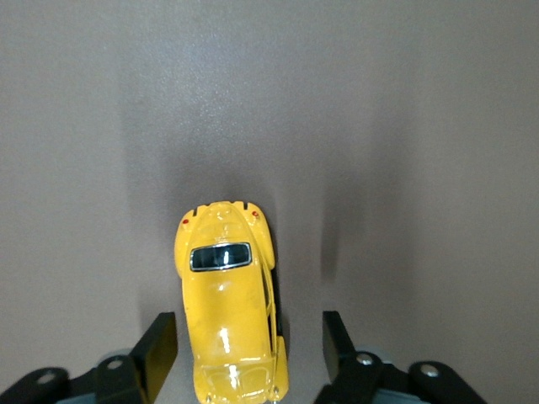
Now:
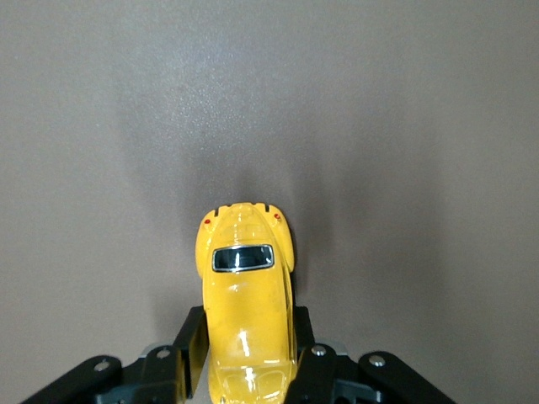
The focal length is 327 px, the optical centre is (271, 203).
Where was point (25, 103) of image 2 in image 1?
[30, 16]
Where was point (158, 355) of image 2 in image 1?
on the gripper
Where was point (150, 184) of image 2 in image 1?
[156, 116]
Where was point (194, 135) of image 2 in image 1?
[206, 70]
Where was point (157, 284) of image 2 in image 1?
[153, 220]
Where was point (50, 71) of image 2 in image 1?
out of view
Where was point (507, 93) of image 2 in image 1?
[516, 59]
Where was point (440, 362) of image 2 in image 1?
[428, 321]
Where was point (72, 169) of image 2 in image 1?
[75, 93]
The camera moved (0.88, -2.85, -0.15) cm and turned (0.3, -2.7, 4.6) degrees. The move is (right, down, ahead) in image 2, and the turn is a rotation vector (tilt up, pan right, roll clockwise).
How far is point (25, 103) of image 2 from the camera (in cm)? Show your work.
Match in image 1: (30, 16)
Lens distortion: small
Without the rotation = (30, 16) rotated by (-0.3, 2.7, -4.6) degrees = (40, 43)
Shift in y = 43 − 103 = -60 px
Pixels from centre = 43 − 203 = -160 px
Depth = (focal length × move down − pixels from centre × move ahead) / shift = (327 × (-2.85) − (-160) × (-0.15)) / (-60) = (-931.95 − 24) / (-60) = -955.95 / (-60) = 15.9 cm
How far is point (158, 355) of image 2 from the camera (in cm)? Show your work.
Match in image 1: it moves with the camera, so can't triangulate
Depth by eye ≈ 11.4 cm
